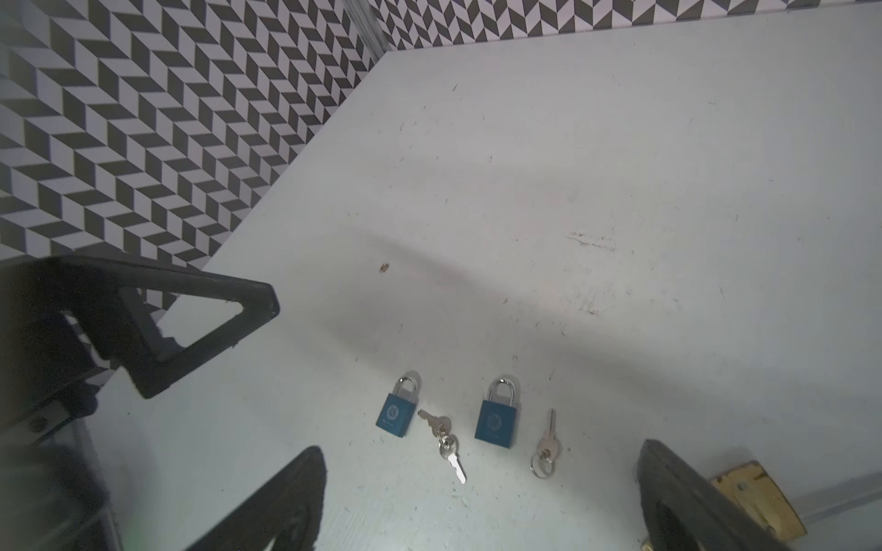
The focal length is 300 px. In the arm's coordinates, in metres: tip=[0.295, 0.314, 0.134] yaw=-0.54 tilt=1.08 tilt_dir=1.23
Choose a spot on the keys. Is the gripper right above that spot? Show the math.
Keys: at (547, 446)
Spot straight below the gripper: (541, 487)
Gap right in the picture ~ 0.007 m
Gap up in the picture ~ 0.022 m
Picture right, in the arm's axes = (cos(yaw), sin(yaw)) = (cos(-0.54), sin(-0.54)) = (0.858, -0.514)
Picture up, in the arm's axes = (-sin(yaw), cos(yaw)) = (0.514, 0.858)
Move = gap right * picture right + gap up * picture up = 0.007 * (0.858, -0.514) + 0.022 * (0.514, 0.858) = (0.017, 0.015) m
Target = tip + move = (0.295, 0.314) + (0.017, 0.015) = (0.312, 0.329) m
Length of the move = sqrt(0.017**2 + 0.015**2) = 0.023 m
Lined up (within 0.02 m)? 0.023 >= 0.02, so no
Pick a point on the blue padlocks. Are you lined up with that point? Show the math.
Blue padlocks: at (394, 419)
Spot straight below the gripper: (541, 487)
Gap right in the picture ~ -0.103 m
Gap up in the picture ~ 0.042 m
Picture right, in the arm's axes = (cos(yaw), sin(yaw)) = (cos(-0.54), sin(-0.54)) = (0.858, -0.514)
Picture up, in the arm's axes = (-sin(yaw), cos(yaw)) = (0.514, 0.858)
Move = gap right * picture right + gap up * picture up = -0.103 * (0.858, -0.514) + 0.042 * (0.514, 0.858) = (-0.067, 0.089) m
Target = tip + move = (0.295, 0.314) + (-0.067, 0.089) = (0.228, 0.403) m
Length of the move = sqrt((-0.067)**2 + 0.089**2) = 0.111 m
Lined up (within 0.02 m)? 0.111 >= 0.02, so no
